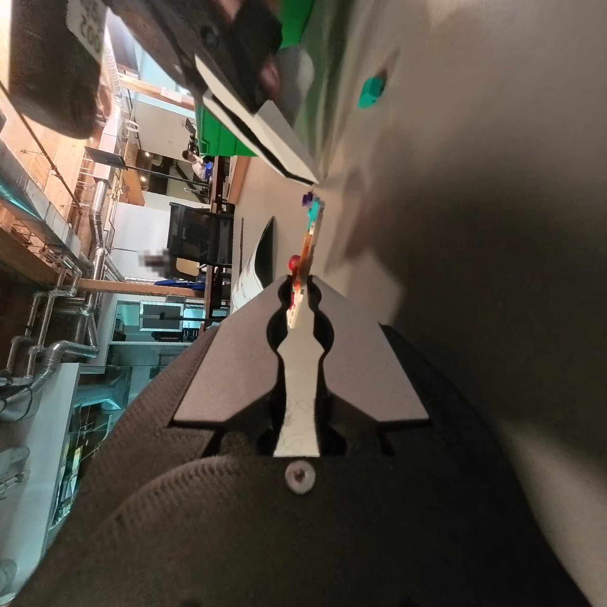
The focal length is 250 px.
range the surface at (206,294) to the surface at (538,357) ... 99 inches
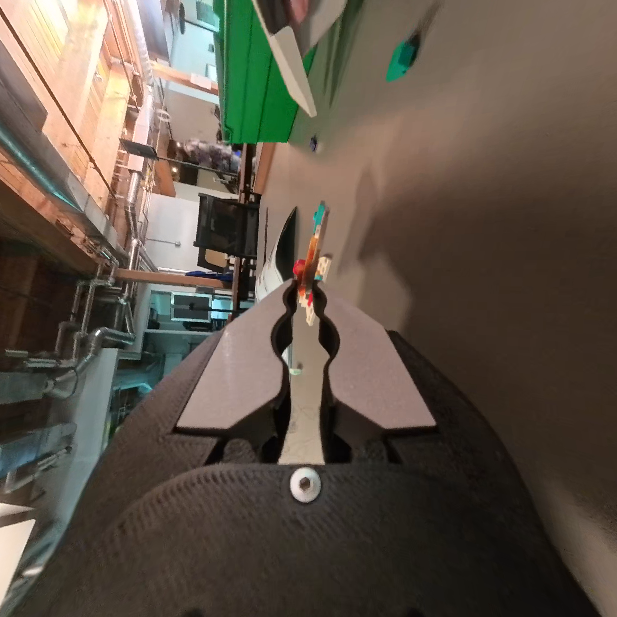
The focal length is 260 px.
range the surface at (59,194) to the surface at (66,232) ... 54 inches
